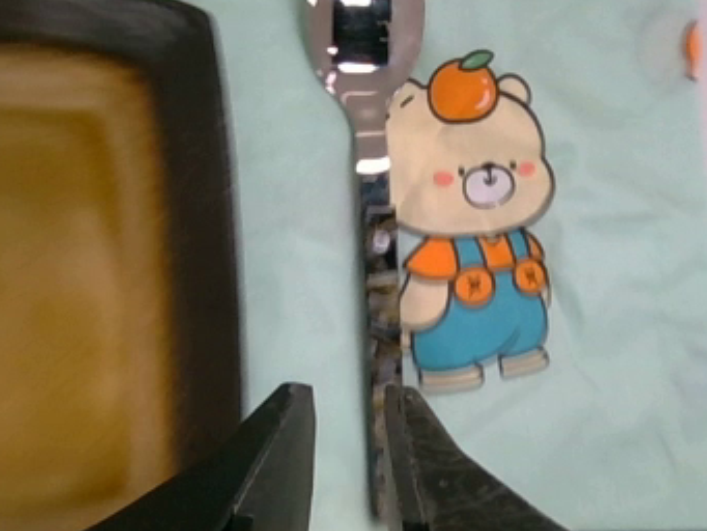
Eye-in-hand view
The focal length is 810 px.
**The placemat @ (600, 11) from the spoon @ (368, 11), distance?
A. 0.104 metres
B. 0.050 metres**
A

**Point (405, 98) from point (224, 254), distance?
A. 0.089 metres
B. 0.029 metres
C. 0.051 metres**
A

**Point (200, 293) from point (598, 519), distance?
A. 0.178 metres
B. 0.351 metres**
A

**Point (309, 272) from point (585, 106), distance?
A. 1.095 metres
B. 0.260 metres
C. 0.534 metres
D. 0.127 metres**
D

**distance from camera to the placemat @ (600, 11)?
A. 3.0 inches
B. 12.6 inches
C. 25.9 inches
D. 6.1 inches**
B

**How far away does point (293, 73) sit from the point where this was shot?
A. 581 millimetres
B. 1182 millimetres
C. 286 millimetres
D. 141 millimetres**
C

